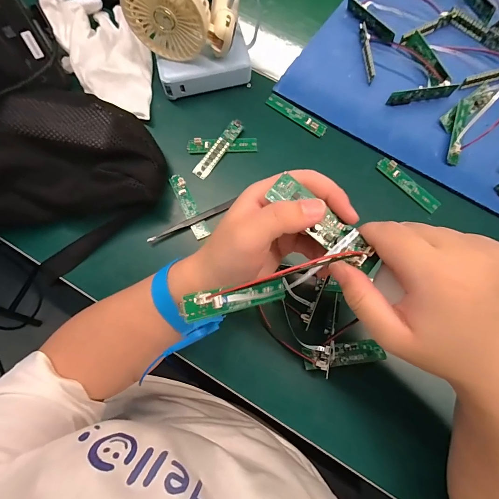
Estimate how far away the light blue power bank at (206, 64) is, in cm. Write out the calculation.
Opposite edges: (161, 83), (248, 51)
Physical size ≈ 11.6 cm
Size in the image = √((248 - 161)² + (83 - 51)²) = 93 px
Focal length ≈ 300 px
Distance = focal length · physical size / size in the image = 300 · 11.6 / 93 = 37.4 cm
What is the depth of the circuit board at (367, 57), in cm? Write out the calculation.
Opposite edges: (362, 22), (371, 83)
Physical size ≈ 7.9 cm
Size in the image = √((371 - 362)² + (83 - 22)²) = 62 px
Distance = focal length · physical size / size in the image = 300 · 7.9 / 62 = 38.2 cm
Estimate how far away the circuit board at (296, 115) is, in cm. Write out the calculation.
Opposite edges: (267, 98), (325, 133)
Physical size ≈ 8.5 cm
Size in the image = √((325 - 267)² + (133 - 98)²) = 68 px
Distance = focal length · physical size / size in the image = 300 · 8.5 / 68 = 37.5 cm
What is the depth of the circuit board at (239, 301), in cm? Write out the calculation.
Opposite edges: (180, 309), (284, 287)
Physical size ≈ 7.4 cm
Size in the image = √((284 - 180)² + (309 - 287)²) = 106 px
Distance = focal length · physical size / size in the image = 300 · 7.4 / 106 = 20.9 cm
